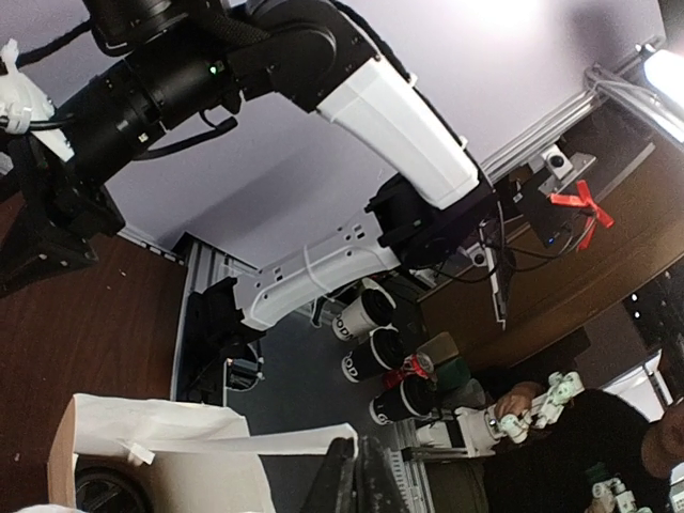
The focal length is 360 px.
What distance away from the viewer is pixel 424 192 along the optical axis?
1.015 feet

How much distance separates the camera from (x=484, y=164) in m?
0.578

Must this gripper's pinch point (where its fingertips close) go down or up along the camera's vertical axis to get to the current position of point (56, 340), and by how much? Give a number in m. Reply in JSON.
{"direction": "down", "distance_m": 0.038}

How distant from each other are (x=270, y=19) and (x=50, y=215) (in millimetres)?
148

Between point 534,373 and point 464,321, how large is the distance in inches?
35.85

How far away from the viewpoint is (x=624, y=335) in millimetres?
2482

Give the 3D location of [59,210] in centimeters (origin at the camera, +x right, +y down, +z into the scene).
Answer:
(-14.7, -2.9, 13.9)

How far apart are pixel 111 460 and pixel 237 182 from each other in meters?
0.437

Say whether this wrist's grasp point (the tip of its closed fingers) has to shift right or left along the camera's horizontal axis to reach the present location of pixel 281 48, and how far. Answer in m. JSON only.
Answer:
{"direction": "left", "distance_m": 0.036}

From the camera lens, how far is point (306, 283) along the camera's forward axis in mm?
394

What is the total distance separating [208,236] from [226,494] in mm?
498

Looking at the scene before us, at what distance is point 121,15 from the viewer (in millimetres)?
120

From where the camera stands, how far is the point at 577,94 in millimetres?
486

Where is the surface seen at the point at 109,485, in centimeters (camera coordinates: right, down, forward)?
(-19.7, 17.8, 21.0)

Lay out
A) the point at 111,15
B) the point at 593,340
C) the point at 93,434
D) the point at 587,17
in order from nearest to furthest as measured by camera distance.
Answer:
the point at 111,15, the point at 93,434, the point at 587,17, the point at 593,340

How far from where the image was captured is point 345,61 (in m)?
0.180

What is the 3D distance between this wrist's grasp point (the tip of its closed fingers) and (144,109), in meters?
0.191

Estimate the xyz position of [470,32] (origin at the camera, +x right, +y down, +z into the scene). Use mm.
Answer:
(163, -320, 402)

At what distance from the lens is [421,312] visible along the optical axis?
10.384 feet

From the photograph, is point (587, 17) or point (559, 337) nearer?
point (587, 17)

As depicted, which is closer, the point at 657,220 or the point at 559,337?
the point at 657,220

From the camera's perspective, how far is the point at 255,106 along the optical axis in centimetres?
45.4

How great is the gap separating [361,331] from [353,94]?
59.7cm

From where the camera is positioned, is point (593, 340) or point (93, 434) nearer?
point (93, 434)

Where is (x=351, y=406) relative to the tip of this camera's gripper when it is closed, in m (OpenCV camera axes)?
(-0.002, 0.224, 0.588)

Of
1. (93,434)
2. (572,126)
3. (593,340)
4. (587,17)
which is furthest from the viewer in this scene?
(593,340)

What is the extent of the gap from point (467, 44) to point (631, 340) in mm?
3159
